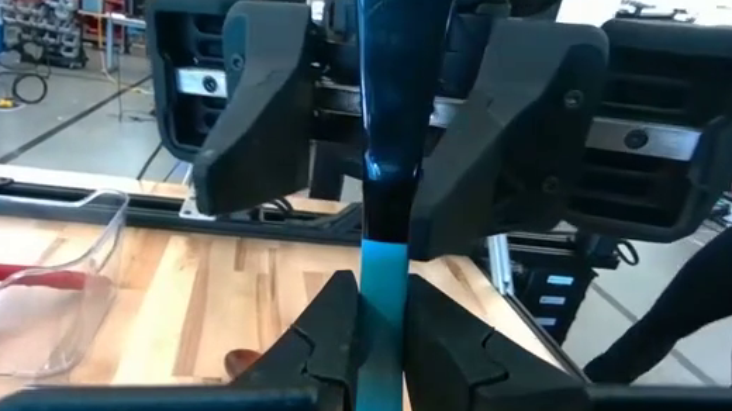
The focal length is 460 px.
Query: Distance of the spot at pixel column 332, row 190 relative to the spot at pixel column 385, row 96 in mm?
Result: 930 millimeters
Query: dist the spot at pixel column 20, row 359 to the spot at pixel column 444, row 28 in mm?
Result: 440 millimeters
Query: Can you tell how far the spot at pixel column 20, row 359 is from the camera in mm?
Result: 355 millimeters
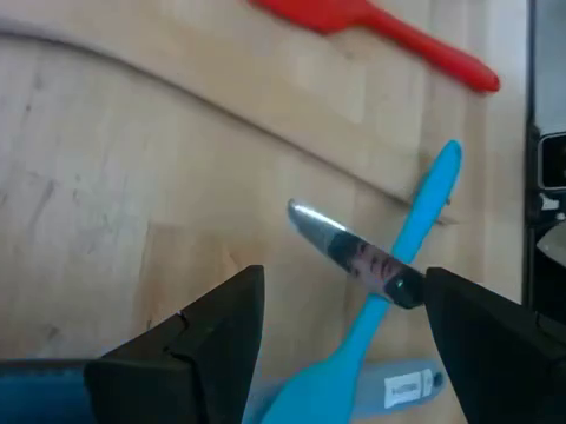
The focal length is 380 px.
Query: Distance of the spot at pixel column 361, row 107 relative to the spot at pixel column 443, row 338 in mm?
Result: 115 millimeters
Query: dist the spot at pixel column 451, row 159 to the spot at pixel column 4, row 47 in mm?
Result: 181 millimeters
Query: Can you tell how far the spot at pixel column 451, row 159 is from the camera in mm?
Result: 191 millimeters
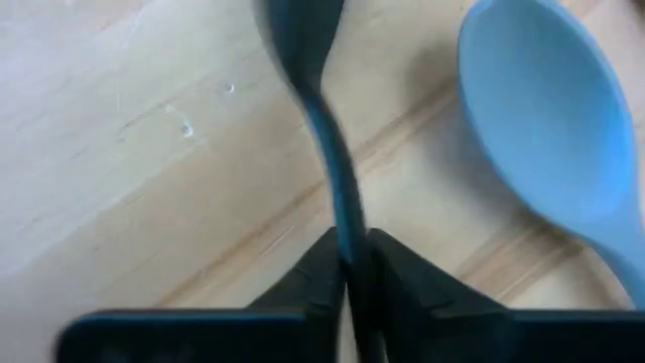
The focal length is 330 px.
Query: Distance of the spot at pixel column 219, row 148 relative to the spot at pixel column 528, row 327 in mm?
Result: 89 millimeters
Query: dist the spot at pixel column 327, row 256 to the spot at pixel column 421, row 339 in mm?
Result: 30 millimeters
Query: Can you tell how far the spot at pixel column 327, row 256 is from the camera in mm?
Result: 82 millimeters
